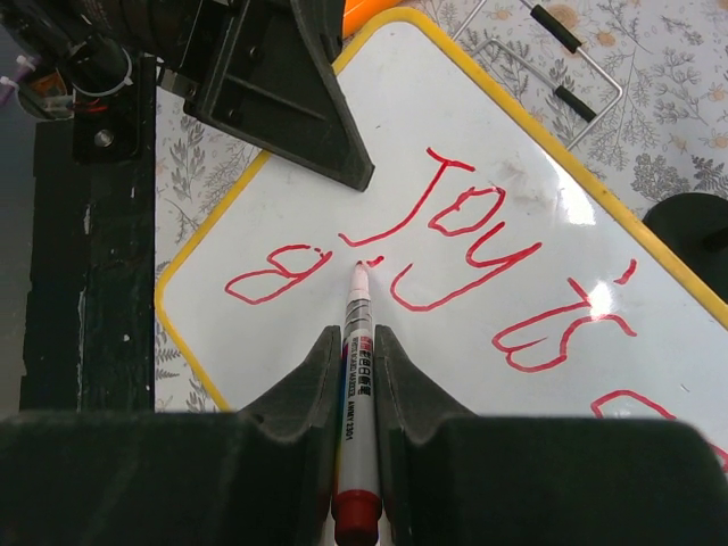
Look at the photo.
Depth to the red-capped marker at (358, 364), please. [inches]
4.8 in

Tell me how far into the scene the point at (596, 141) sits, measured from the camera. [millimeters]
467 mm

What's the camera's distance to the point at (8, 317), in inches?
16.7 in

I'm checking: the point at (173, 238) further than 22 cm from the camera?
yes

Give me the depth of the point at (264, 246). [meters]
0.228 m

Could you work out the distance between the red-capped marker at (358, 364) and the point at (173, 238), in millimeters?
376 mm

